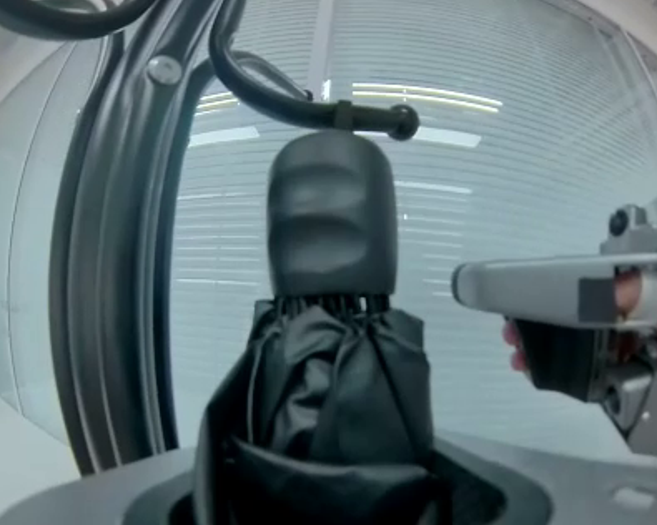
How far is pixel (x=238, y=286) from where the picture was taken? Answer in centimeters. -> Roughly 47.7 centimeters from the viewpoint.
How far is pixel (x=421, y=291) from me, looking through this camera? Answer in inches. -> Roughly 18.0 inches.
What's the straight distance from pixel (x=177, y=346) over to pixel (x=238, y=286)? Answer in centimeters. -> Straight line: 20.0 centimeters.
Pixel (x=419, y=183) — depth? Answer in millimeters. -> Maybe 486 millimeters.
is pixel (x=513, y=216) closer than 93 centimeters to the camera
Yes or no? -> yes
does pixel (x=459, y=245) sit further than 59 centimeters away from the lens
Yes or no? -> no
